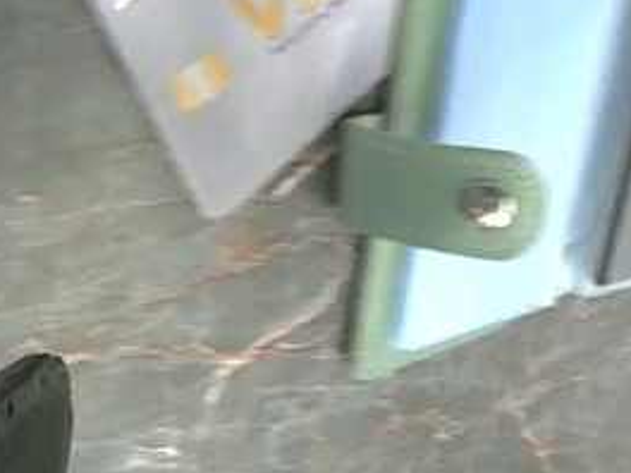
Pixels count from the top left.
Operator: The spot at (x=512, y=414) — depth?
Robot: approx. 31.2cm
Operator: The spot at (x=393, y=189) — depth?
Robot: approx. 20.3cm
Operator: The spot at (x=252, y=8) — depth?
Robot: approx. 18.6cm
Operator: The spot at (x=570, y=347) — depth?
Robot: approx. 32.2cm
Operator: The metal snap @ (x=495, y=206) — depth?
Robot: approx. 19.4cm
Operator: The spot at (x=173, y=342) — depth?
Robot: approx. 20.7cm
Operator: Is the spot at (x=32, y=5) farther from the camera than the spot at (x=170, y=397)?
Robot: nope
